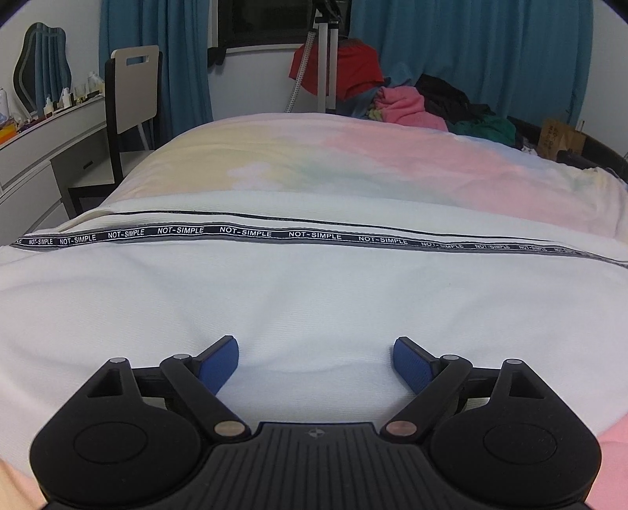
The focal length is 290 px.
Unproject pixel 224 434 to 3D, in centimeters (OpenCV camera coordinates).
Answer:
(-2.2, 3.8, 5.8)

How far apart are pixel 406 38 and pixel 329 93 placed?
0.61 meters

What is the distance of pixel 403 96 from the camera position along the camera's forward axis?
1.18 meters

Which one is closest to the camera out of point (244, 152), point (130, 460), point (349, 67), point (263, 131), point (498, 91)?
point (130, 460)

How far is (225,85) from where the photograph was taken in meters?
1.40

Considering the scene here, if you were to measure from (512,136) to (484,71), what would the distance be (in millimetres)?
576

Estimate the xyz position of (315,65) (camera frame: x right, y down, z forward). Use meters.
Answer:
(-0.014, -0.891, 1.034)

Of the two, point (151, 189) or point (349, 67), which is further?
point (349, 67)

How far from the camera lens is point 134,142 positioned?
1.43 metres

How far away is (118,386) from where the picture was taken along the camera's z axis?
7.6cm

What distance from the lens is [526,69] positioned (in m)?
1.08

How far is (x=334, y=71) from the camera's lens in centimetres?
105.2

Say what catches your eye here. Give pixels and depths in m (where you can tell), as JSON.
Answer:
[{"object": "black tape", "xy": [243, 232]}, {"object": "bedspread", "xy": [353, 165], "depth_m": 0.407}, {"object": "white garment", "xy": [298, 297]}]

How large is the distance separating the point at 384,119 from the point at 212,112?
3.427 feet

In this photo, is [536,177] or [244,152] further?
[536,177]

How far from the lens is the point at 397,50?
1183 mm

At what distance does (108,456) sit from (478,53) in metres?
1.92

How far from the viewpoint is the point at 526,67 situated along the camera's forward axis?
107.8 cm
